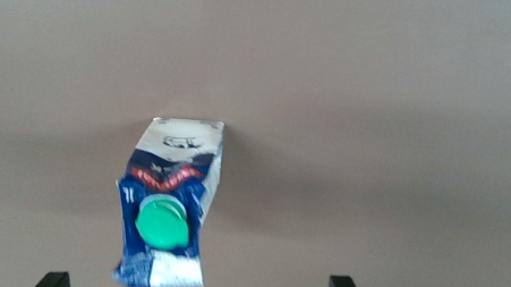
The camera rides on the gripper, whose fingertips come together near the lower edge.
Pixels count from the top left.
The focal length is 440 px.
(1) Give the lateral move that would center the gripper on the green cap.
Solution: Best guess: 3.5 cm to the left.
(2) How far must the end effector move forward until its tips are level with the green cap?
Solution: Roughly 12.2 cm.
